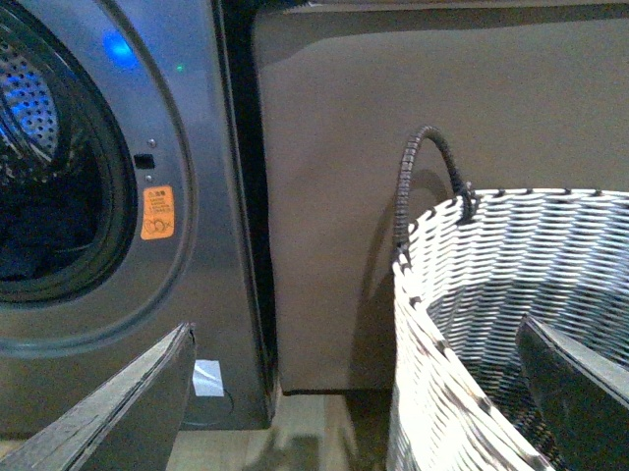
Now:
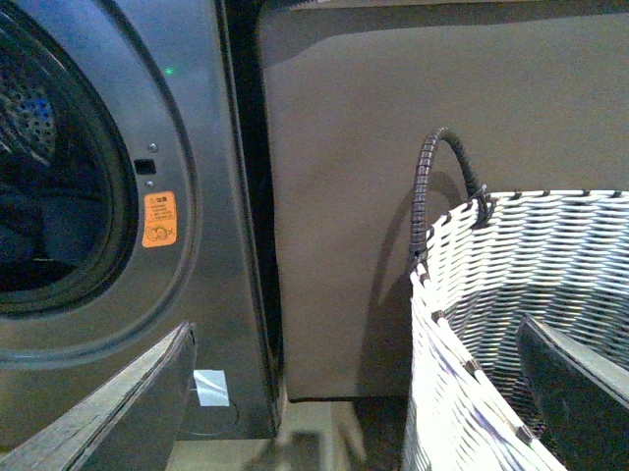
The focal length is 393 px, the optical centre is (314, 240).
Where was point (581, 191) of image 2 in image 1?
[563, 190]
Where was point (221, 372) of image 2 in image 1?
[216, 362]
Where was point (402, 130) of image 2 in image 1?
[391, 128]
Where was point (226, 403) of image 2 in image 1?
[221, 393]
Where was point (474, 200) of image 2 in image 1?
[458, 197]
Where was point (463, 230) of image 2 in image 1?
[448, 225]
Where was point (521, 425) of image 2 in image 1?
[484, 397]
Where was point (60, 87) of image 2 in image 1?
[63, 84]
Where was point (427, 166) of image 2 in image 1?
[410, 162]
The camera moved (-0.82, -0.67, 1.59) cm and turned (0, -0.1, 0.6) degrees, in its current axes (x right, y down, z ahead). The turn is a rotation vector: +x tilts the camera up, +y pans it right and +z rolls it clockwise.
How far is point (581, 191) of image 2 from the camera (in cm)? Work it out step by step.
Match in image 1: (563, 190)
Lens distortion: small
With the camera's turn undone = (563, 190) rotated by (0, 0.1, -0.6) degrees = (563, 187)
Disparity in x = 563 − 581 = -18 px
Pixels from centre = 563 − 314 = 249 px
Depth = (focal length × move right − pixels from centre × move ahead) / disparity = (393 × (-0.82) − 249 × 1.59) / (-18) = (-322.26 − 395.91) / (-18) = -718.17 / (-18) = 39.9 cm
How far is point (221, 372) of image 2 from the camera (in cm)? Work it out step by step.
Match in image 1: (216, 362)
Lens distortion: small
With the camera's turn undone = (216, 362) rotated by (0, 0.1, -0.6) degrees = (218, 363)
Disparity in y = 363 − 372 = -9 px, too small to triangulate
Estimated depth ≈ 52.0 cm
